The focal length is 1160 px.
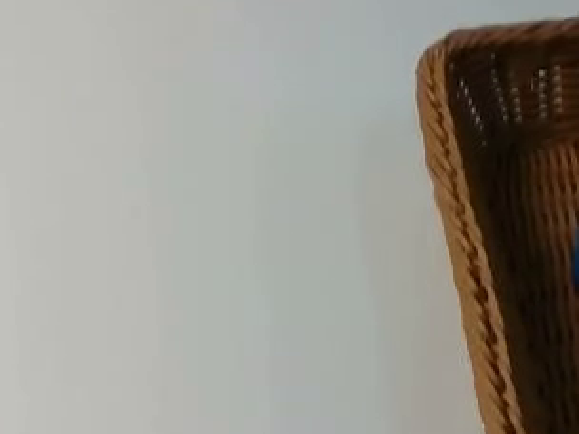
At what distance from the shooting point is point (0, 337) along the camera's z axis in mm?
567

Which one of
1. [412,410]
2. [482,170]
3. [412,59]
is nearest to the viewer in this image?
[412,410]

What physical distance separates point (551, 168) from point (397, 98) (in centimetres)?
11.2

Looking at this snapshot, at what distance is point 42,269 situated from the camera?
599mm

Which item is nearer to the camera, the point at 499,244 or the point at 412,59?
the point at 499,244

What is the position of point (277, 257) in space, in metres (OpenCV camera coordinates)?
(-0.006, 0.020, 0.589)

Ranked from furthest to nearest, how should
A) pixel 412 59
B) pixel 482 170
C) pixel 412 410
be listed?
pixel 412 59, pixel 482 170, pixel 412 410

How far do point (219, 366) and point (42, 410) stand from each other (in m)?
0.080

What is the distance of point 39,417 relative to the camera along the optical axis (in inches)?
20.78

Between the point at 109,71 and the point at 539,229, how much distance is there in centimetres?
28.8

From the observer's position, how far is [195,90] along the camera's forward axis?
2.297 feet

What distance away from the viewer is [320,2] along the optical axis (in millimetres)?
758

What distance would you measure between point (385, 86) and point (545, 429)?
262 mm

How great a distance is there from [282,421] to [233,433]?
22mm

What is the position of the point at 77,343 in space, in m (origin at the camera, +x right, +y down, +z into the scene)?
(-0.099, 0.060, 0.559)

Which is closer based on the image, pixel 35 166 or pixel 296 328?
pixel 296 328

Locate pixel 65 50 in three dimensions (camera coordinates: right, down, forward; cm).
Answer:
(-13.4, -10.0, 74.1)

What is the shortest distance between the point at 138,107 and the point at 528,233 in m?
0.246

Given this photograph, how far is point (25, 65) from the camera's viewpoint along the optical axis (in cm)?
73.2

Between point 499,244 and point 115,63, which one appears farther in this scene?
point 115,63

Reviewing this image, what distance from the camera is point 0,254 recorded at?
2.002 ft

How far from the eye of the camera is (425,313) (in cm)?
55.1

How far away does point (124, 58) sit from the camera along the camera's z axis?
73.1 cm
